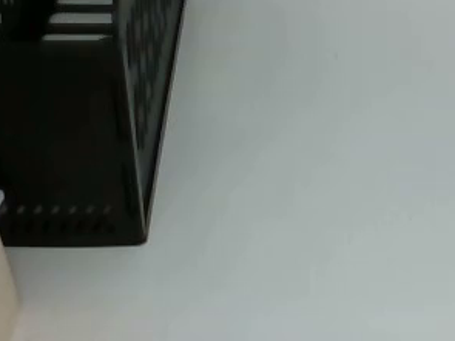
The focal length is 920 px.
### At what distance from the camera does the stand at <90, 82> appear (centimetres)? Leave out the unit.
32.4

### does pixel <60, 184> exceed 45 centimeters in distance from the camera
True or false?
false

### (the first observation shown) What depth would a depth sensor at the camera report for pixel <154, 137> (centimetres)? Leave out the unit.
41.2

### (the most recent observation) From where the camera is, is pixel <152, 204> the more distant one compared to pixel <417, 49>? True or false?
false

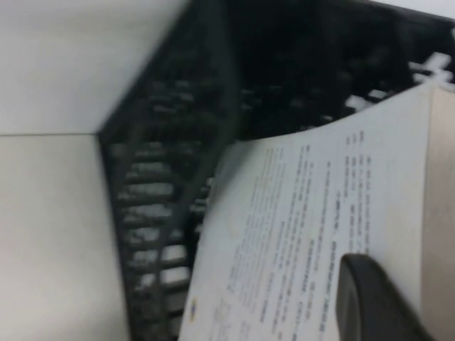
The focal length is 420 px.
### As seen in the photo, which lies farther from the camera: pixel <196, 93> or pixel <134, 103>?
pixel <134, 103>

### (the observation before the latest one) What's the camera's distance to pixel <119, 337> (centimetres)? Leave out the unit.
33.2

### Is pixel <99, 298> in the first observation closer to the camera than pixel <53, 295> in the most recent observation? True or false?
true

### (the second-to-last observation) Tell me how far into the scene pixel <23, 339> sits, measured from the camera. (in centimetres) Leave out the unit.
33.2

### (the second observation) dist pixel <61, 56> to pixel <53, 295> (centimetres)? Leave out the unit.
22.4

